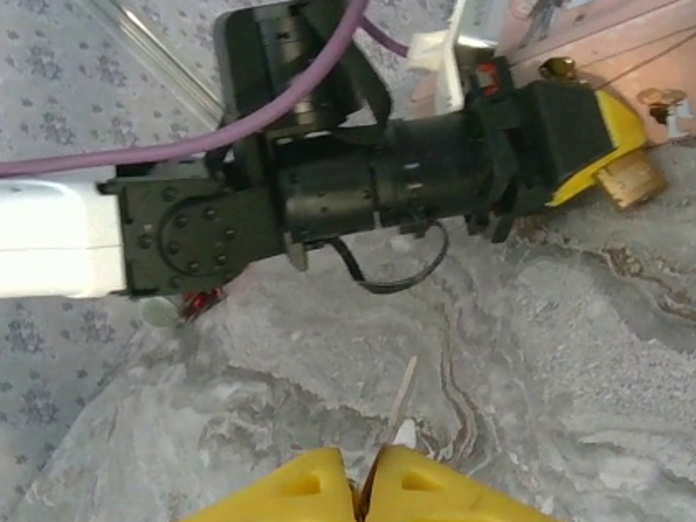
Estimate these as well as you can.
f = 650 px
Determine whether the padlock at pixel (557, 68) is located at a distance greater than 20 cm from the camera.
Yes

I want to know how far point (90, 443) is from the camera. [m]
Approximately 0.678 m

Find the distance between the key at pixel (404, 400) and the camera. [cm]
Approximately 39.0 cm

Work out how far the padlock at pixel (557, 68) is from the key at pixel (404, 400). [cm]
Approximately 21.3 cm

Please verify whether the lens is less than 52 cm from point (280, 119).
Yes

